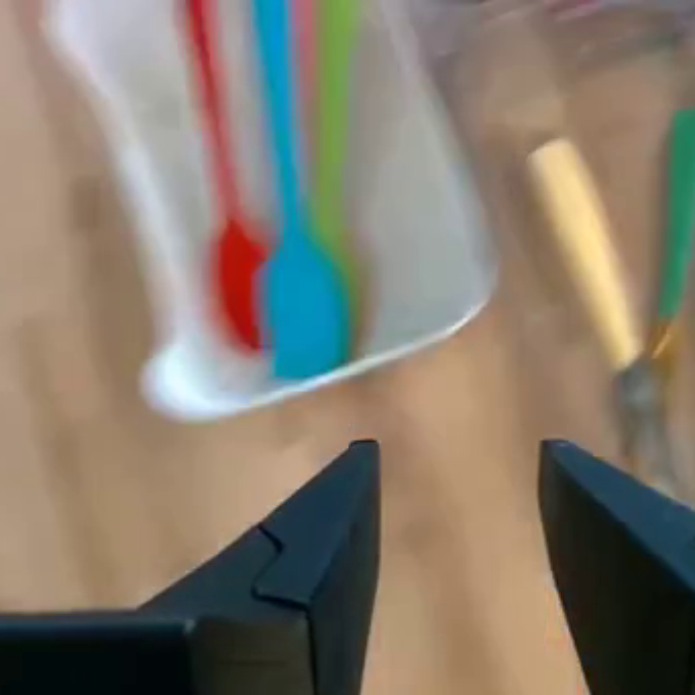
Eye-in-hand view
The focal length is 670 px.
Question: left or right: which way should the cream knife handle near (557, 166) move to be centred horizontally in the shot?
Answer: left

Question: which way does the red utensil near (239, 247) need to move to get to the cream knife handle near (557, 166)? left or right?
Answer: right

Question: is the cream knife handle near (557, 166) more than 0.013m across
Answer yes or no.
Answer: yes

